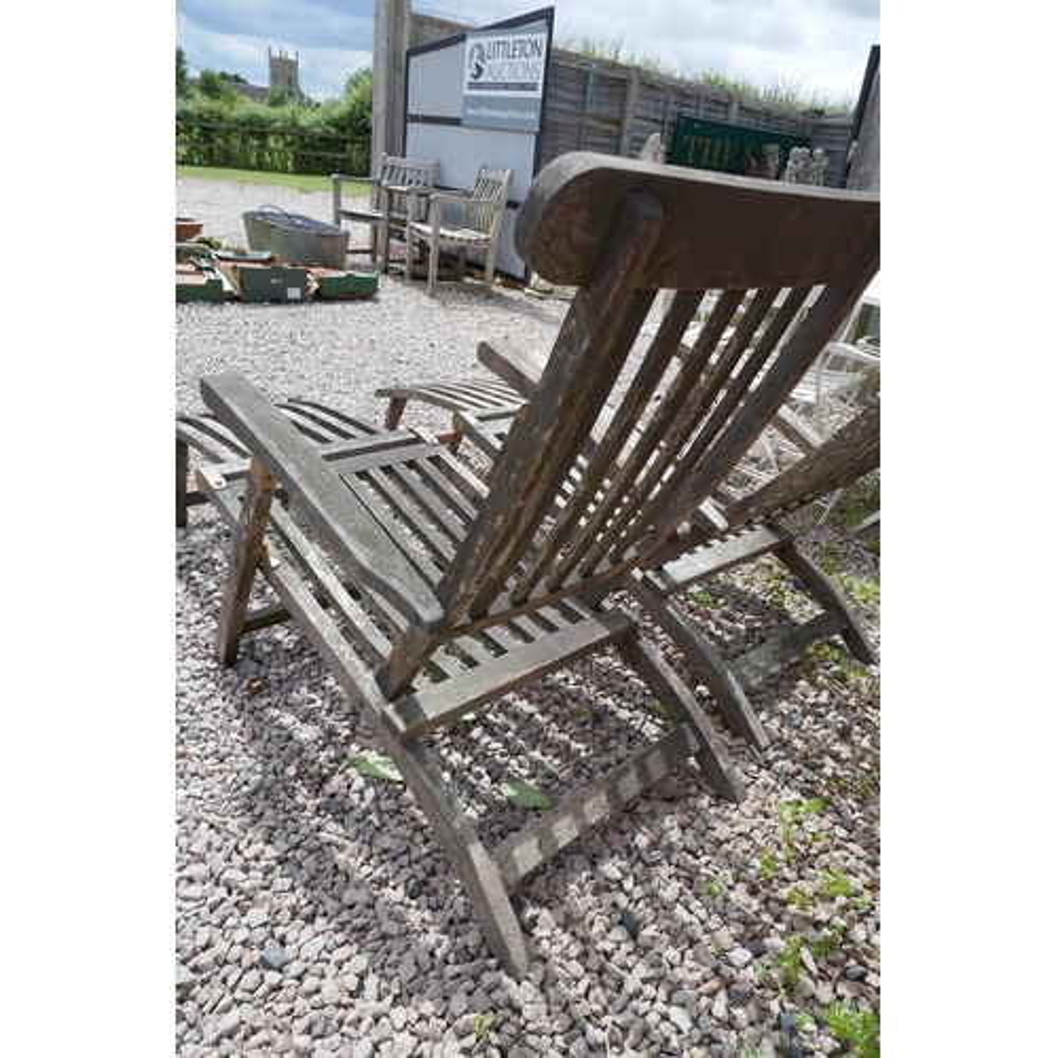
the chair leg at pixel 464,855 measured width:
0.05 m
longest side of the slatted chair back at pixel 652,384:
0.63 m
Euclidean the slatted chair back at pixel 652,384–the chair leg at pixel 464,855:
0.65 m
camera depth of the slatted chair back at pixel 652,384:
1.05 m
